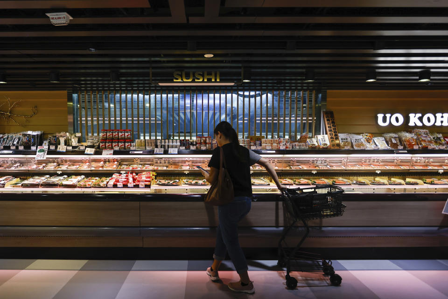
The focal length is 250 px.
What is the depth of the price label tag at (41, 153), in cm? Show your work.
Edge pixels: (41, 145), (41, 159)
Real span ≈ 23.2 cm
Span in the image = 159 - 145 = 14 px
Distance = focal length · real span / span in the image = 250 · 23.2 / 14 = 414.3 cm
